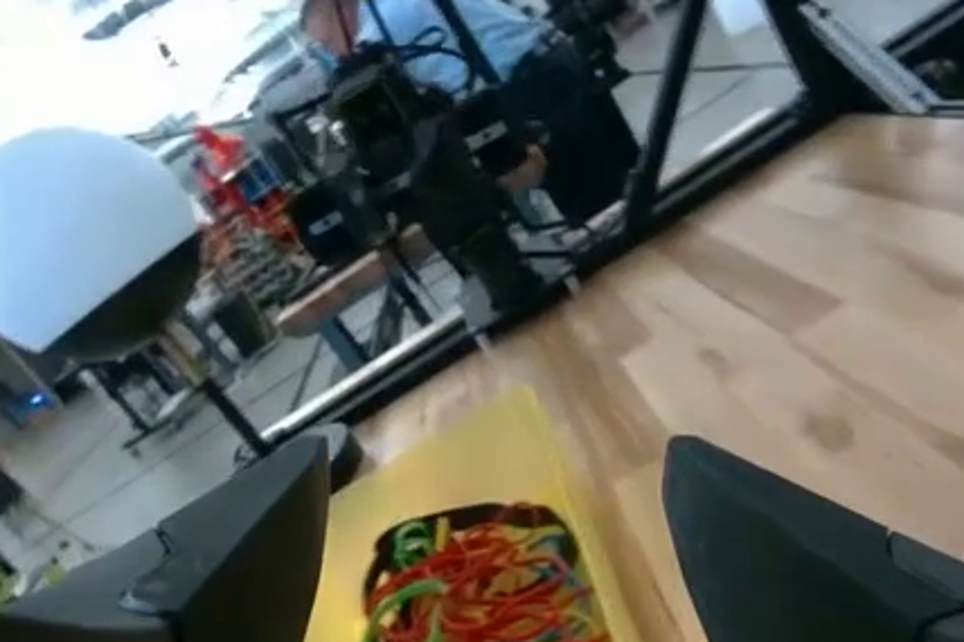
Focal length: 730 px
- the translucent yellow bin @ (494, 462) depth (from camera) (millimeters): 458
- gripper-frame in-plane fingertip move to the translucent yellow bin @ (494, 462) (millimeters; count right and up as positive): [18, -168]
